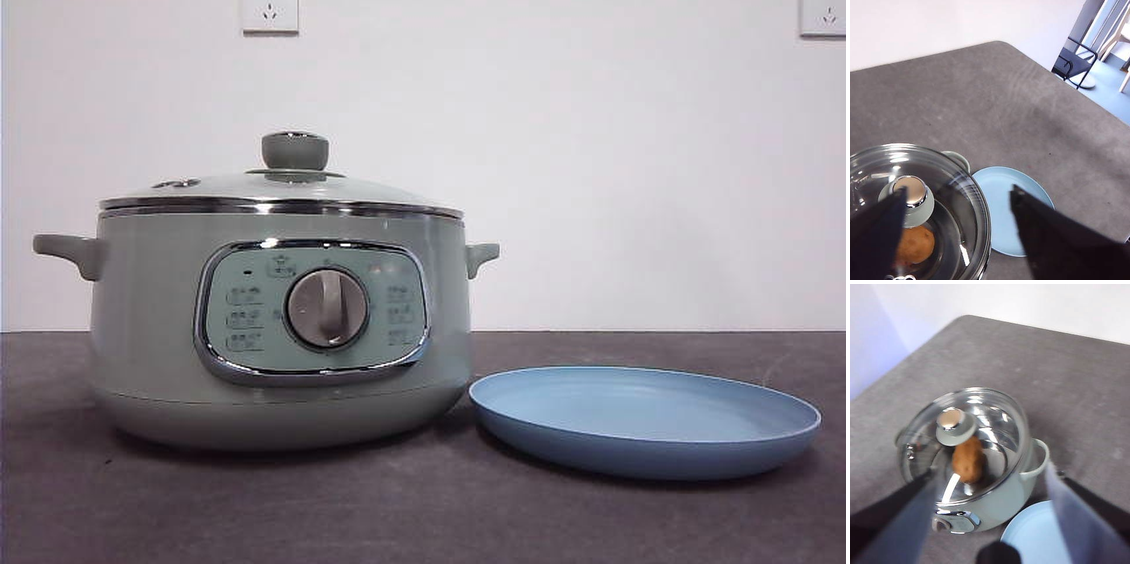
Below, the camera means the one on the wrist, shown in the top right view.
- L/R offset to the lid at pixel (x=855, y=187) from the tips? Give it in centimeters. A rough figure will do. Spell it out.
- Fifteen centimetres to the left
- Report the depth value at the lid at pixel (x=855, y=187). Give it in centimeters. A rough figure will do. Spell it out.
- Forty centimetres
